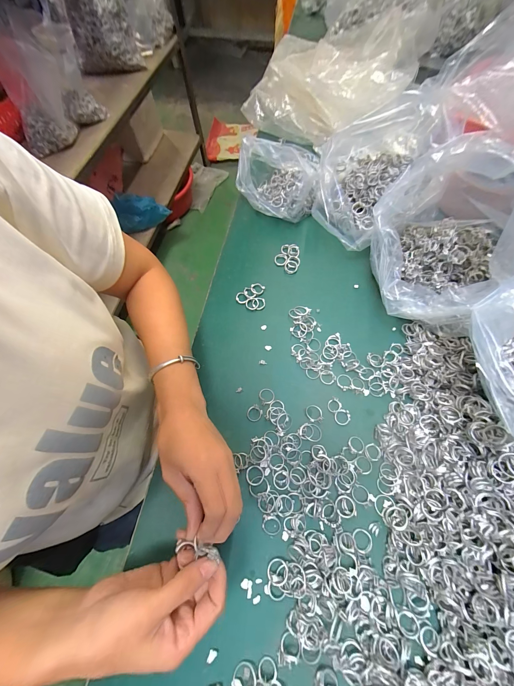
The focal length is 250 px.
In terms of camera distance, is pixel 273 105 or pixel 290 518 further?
pixel 273 105

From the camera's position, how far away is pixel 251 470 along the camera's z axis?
31.0 centimetres

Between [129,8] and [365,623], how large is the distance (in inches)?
67.98

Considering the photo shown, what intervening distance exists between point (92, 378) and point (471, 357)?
1.410ft

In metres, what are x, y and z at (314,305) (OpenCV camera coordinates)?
(0.092, -0.060, 0.403)

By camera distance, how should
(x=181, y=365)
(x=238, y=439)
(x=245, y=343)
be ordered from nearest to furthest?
(x=181, y=365) → (x=238, y=439) → (x=245, y=343)

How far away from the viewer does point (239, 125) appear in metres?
1.528

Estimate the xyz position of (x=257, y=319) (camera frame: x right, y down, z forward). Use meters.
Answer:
(0.000, -0.036, 0.392)

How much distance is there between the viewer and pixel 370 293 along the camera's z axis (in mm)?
411

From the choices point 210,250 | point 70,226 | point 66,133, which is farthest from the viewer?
point 210,250

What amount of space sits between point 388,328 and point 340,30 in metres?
0.814

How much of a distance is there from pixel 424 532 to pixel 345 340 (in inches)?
9.53

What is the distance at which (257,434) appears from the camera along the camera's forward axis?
326mm

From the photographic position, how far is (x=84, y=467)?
0.209 m

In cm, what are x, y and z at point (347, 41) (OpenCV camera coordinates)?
(22.2, -74.0, 61.5)

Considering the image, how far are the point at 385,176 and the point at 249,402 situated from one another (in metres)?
0.427

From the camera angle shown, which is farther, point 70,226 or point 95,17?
point 95,17

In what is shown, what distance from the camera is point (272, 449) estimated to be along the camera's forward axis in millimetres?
315

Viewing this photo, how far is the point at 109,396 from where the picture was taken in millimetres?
217

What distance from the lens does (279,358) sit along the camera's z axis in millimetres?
369

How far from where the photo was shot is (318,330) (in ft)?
1.263

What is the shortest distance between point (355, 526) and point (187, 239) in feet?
4.528

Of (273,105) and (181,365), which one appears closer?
(181,365)
